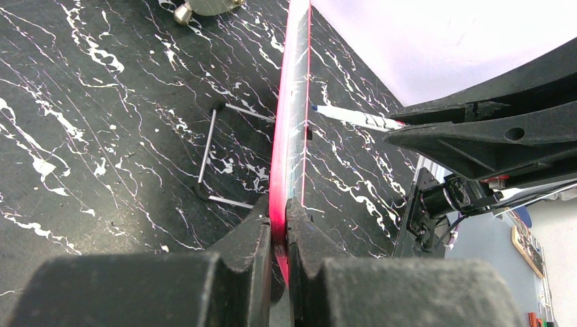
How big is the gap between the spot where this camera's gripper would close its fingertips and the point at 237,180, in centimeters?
26.2

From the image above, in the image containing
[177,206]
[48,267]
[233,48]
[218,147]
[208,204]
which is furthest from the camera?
[233,48]

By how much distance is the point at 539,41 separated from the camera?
1.982ft

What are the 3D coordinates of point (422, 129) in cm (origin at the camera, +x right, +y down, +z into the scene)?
(10.0, -2.6, 21.0)

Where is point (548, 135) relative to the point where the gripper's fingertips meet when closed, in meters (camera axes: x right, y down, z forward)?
(0.151, -0.035, 0.014)

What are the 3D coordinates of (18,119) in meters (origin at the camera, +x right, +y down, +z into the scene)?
(-0.265, -0.047, 0.289)

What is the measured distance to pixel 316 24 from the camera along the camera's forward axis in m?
0.697

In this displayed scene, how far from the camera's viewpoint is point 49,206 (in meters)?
0.276

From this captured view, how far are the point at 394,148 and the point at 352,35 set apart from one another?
32.1 cm

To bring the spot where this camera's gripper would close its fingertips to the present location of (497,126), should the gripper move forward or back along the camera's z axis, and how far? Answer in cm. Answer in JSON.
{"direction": "forward", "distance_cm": 3.3}

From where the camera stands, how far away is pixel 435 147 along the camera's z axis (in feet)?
0.728

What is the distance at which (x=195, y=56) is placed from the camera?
0.448 m

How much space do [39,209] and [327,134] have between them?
432 mm

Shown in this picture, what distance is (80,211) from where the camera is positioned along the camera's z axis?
0.288 meters

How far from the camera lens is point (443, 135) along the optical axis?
0.665 ft

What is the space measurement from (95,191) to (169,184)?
76 millimetres

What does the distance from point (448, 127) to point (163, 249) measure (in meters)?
0.294

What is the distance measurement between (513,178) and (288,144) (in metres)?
0.190

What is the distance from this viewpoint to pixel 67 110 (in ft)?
1.042

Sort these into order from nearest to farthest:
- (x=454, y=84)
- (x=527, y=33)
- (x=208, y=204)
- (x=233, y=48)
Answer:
(x=208, y=204) < (x=233, y=48) < (x=527, y=33) < (x=454, y=84)

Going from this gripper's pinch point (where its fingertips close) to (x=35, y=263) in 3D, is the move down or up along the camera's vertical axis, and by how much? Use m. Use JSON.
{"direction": "down", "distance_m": 0.068}

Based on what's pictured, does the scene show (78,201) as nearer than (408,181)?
Yes

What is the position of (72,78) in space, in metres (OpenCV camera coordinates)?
(-0.242, -0.101, 0.334)

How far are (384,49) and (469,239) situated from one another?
51.4cm

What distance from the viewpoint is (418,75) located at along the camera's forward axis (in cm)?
75.2

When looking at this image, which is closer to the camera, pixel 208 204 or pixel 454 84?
pixel 208 204

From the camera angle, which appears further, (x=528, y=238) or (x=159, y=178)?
(x=528, y=238)
